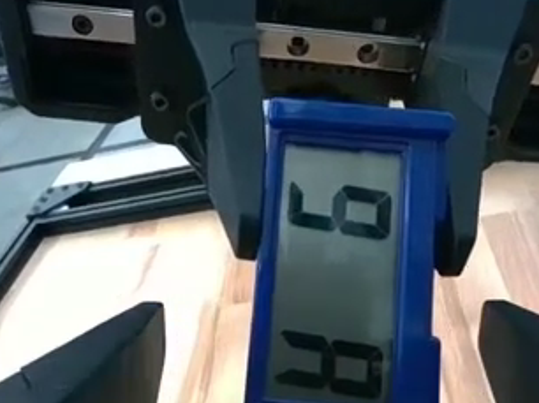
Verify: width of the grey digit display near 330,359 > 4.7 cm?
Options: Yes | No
No
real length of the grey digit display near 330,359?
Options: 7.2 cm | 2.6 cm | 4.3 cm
4.3 cm
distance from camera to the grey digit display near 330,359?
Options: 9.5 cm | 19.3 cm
9.5 cm
